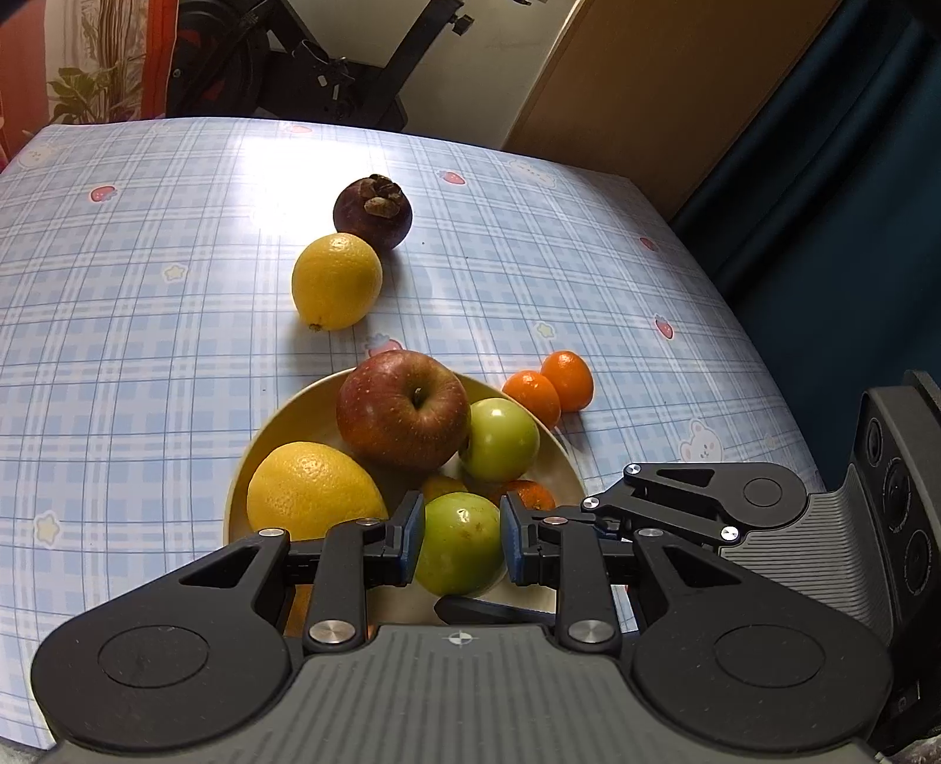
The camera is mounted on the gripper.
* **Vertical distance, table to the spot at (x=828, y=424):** 3.6 cm
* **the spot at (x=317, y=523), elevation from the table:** 5.4 cm
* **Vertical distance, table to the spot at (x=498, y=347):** 0.0 cm
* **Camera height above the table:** 22.7 cm
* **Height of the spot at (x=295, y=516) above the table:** 5.4 cm
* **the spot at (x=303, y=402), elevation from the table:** 2.5 cm
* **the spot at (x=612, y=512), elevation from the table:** 8.8 cm
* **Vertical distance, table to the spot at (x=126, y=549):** 0.0 cm
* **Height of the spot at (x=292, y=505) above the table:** 5.5 cm
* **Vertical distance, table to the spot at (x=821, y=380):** 5.5 cm
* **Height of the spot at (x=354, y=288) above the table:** 4.3 cm
